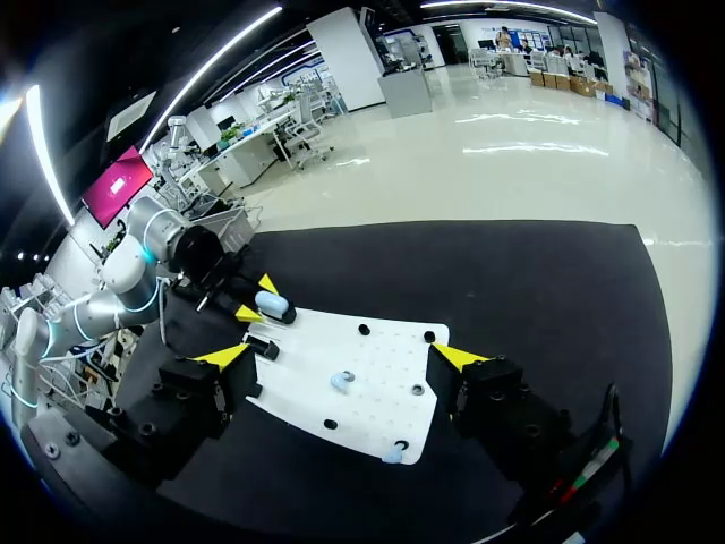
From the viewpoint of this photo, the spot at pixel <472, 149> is 1.92 m away.
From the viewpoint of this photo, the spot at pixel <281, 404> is 0.26 m away.
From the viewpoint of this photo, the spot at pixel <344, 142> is 3.25 m away.
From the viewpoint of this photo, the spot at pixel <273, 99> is 3.62 m away.
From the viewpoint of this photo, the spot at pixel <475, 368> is 0.07 m away.
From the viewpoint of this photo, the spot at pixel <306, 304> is 0.36 m away.
